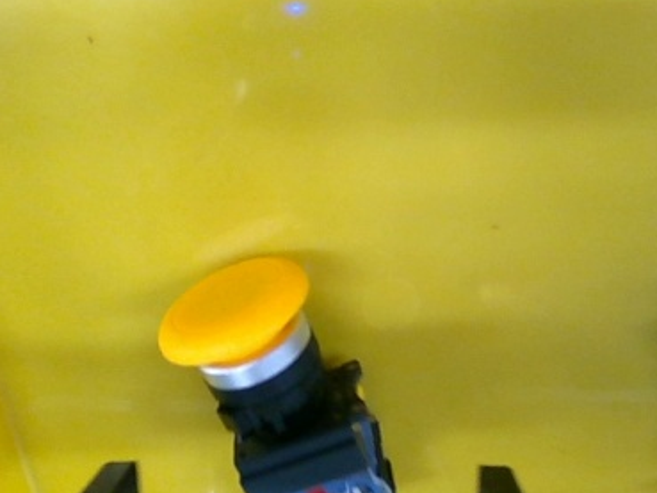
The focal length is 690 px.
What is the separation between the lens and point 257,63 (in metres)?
0.17

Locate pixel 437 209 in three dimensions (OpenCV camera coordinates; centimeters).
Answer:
(2.9, -1.0, 18.2)

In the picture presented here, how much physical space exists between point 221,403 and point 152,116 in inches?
2.92

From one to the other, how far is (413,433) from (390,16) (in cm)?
12.1

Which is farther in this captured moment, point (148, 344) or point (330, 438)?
point (148, 344)

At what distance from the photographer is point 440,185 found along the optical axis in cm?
18.0

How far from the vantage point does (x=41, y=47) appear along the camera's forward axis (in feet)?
0.54

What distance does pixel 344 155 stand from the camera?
177 millimetres

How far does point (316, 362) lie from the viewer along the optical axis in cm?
17.9

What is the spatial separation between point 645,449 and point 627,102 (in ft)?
0.37

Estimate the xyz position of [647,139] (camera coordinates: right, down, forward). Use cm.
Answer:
(8.3, -2.8, 17.6)

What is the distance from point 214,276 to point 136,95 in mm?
50

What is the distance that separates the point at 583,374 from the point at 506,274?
4.2 centimetres

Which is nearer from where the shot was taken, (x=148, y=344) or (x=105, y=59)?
(x=105, y=59)

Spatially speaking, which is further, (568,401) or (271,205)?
(568,401)

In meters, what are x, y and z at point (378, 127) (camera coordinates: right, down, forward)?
(0.013, -0.030, 0.174)

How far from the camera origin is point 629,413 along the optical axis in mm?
207

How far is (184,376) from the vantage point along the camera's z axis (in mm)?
200

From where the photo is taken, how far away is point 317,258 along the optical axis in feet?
0.61

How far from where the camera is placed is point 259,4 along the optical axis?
16.3cm

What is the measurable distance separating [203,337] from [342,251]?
0.04m
